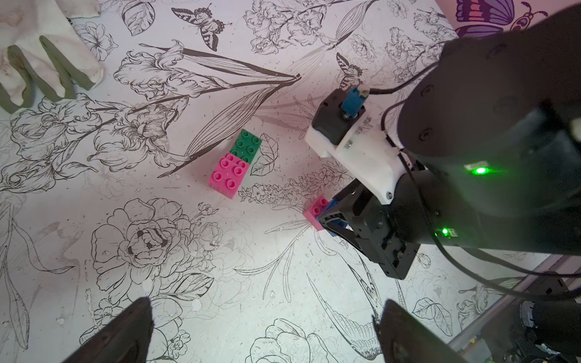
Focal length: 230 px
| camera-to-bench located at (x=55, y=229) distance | 22.0 centimeters |
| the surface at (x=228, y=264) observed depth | 26.9 centimeters |
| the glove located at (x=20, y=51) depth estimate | 24.5 centimeters |
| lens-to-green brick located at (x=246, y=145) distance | 30.2 centimeters |
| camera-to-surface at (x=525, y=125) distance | 9.3 centimeters |
